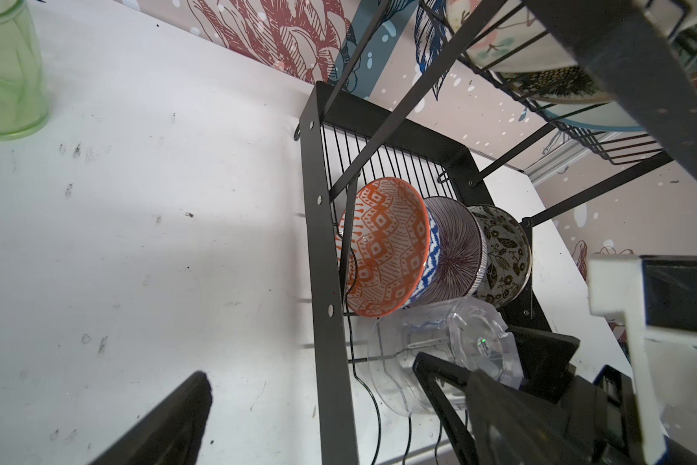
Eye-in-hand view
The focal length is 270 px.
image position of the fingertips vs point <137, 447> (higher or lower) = higher
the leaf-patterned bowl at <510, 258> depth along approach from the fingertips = 7.9 in
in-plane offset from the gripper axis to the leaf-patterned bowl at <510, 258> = 8.1 in right, then 3.1 in down
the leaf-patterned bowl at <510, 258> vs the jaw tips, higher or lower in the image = higher
